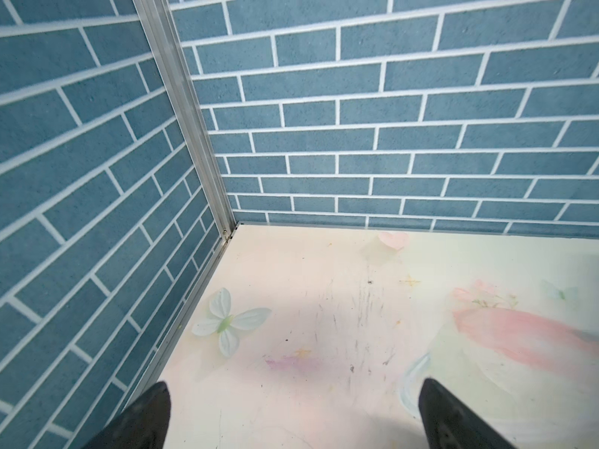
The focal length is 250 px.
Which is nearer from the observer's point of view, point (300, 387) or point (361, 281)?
point (300, 387)

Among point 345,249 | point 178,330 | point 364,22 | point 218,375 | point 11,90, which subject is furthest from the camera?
point 345,249

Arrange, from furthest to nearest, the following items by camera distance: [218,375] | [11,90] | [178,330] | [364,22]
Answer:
1. [178,330]
2. [364,22]
3. [218,375]
4. [11,90]

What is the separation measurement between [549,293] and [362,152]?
32.8 cm

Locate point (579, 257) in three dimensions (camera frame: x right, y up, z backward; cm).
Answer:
(43.0, -4.9, -39.7)

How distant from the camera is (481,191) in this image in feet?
1.433

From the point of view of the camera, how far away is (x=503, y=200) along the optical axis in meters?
0.439

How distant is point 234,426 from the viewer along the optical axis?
26.4 cm

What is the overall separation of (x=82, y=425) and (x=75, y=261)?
0.185 meters

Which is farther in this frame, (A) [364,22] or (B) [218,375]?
(A) [364,22]

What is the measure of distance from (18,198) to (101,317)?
15.1cm

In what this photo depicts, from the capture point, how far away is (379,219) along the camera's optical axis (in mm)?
511

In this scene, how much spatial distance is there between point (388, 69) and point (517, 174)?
257 millimetres

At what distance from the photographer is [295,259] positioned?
44.7cm

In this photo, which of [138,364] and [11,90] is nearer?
[11,90]

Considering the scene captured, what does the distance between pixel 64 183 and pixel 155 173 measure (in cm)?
12.8

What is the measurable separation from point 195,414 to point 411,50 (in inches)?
19.69

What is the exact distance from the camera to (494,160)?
405mm

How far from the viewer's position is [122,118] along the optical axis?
330 millimetres

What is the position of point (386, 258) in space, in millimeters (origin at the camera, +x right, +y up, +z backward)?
(146, -57, -428)

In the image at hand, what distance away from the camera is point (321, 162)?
462 millimetres

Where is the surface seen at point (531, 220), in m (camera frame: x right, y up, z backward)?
(0.401, 0.004, -0.450)

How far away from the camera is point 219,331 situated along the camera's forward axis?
35.4 centimetres
